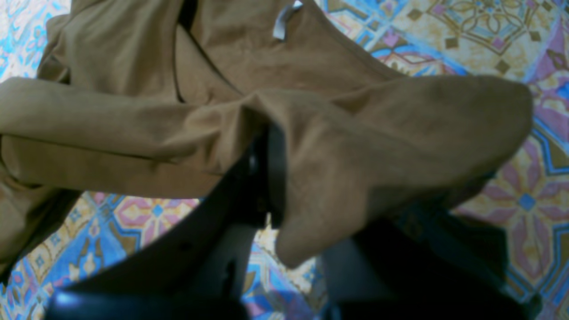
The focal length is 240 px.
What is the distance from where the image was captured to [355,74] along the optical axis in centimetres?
15.1

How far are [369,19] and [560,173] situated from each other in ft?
0.492

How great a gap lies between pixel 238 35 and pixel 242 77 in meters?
0.032

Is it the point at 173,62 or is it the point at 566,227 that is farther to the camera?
the point at 173,62

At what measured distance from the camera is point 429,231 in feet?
0.433

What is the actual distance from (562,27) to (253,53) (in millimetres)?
193

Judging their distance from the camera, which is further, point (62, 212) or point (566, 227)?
point (62, 212)

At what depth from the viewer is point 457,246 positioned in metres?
0.131

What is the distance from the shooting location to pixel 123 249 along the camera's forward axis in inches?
7.78

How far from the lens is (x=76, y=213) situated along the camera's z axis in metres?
0.209

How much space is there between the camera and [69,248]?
209 millimetres

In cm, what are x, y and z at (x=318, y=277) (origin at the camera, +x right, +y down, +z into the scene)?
(2.2, 7.6, 15.8)

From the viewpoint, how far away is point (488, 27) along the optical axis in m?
0.155

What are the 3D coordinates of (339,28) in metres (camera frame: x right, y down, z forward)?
(0.042, -0.098, 0.182)

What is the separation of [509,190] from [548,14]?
11.4 centimetres

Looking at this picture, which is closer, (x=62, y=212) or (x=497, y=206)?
(x=497, y=206)

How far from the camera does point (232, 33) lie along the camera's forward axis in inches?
6.83

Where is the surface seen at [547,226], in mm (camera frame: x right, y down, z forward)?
(145, 37, 131)

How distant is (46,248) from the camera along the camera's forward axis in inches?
8.33

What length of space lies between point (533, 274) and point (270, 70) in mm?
192

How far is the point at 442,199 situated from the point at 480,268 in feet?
0.148
